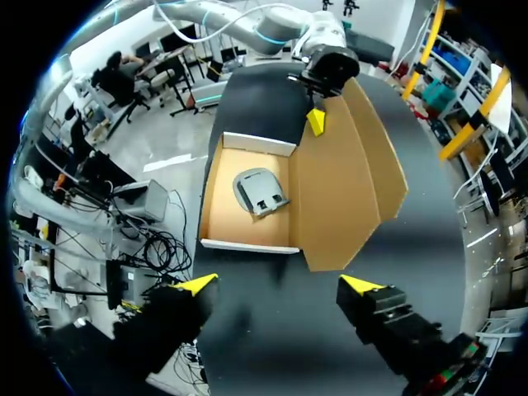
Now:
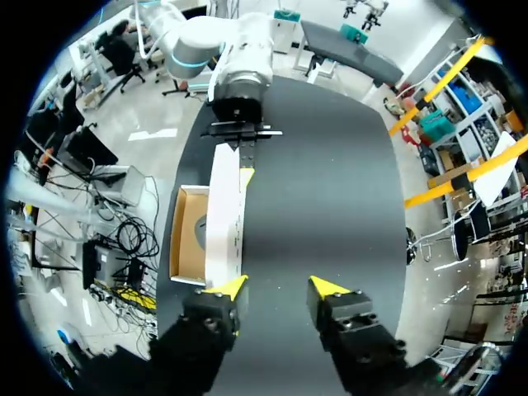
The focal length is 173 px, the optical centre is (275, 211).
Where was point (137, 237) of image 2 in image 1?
[166, 251]
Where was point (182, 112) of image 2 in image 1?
[194, 131]
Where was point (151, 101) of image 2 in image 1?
[160, 124]
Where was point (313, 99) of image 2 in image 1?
hidden
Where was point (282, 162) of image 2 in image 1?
hidden
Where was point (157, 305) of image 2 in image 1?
hidden
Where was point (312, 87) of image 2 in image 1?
hidden
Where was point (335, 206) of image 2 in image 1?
hidden
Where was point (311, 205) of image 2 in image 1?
hidden
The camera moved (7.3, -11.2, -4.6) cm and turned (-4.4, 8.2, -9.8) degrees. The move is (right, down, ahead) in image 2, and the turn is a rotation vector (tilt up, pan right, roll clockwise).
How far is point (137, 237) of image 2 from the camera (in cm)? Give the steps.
In image 1: (166, 251)
Lens distortion: too large to triangulate
Depth by eye: about 84.9 cm
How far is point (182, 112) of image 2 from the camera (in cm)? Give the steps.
In image 1: (194, 131)
Lens distortion: too large to triangulate
Depth by eye: about 125.4 cm
